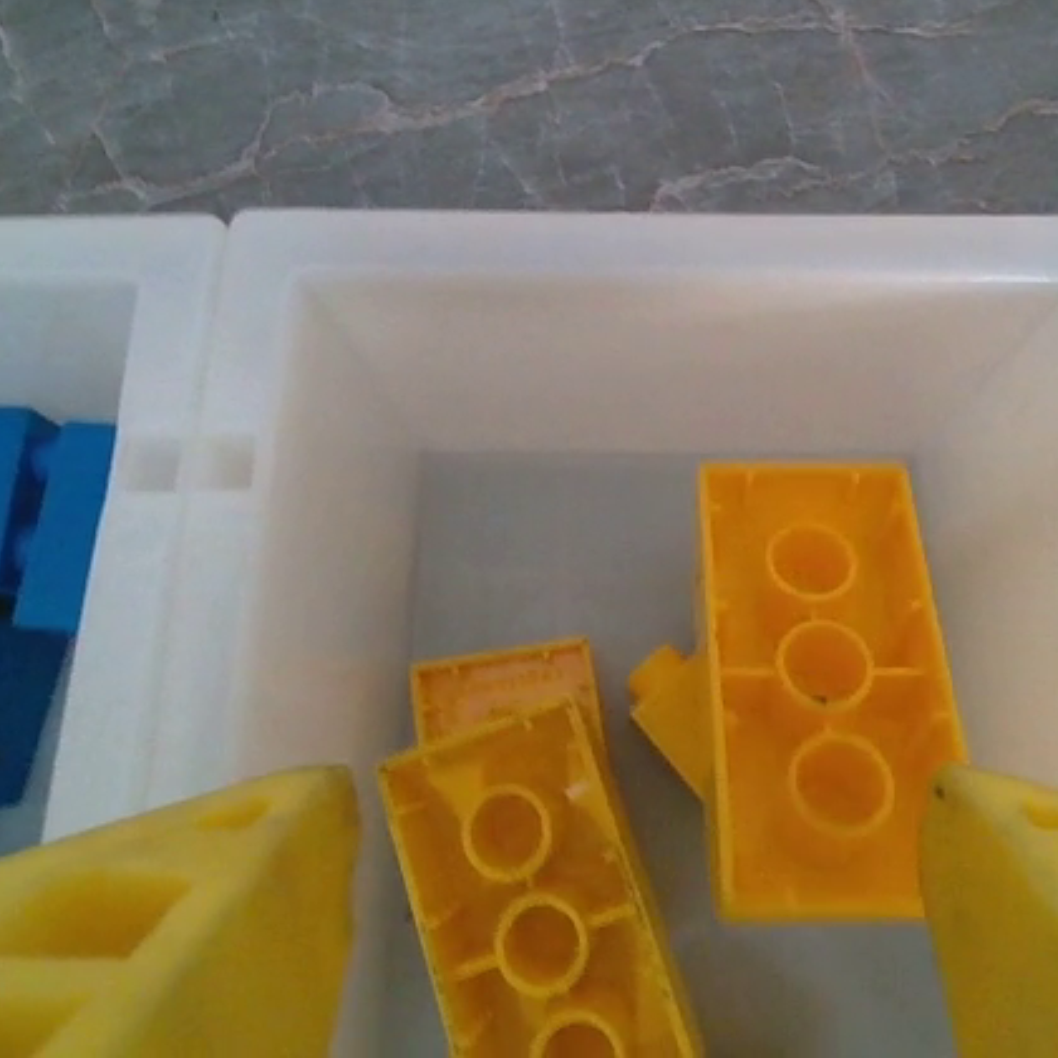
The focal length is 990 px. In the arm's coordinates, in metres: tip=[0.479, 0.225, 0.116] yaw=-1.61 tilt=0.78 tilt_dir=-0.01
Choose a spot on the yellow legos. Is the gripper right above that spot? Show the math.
Yellow legos: at (812, 683)
Spot straight below the gripper: (659, 800)
Gap right in the picture ≈ 0.021 m
Gap up in the picture ≈ 0.016 m
Picture right, in the arm's axes = (cos(yaw), sin(yaw)) = (cos(-1.61), sin(-1.61)) = (-0.039, -0.999)
Picture up, in the arm's axes = (-sin(yaw), cos(yaw)) = (0.999, -0.039)
Move = gap right × picture right + gap up × picture up = 0.021 × (-0.039, -0.999) + 0.016 × (0.999, -0.039) = (0.015, -0.022) m
New position = tip + move = (0.479, 0.225) + (0.015, -0.022) = (0.494, 0.203) m
Length of the move = √(0.015² + (-0.022)²) = 0.027 m
Lined up (within 0.02 m)? 0.027 ≥ 0.02, so no
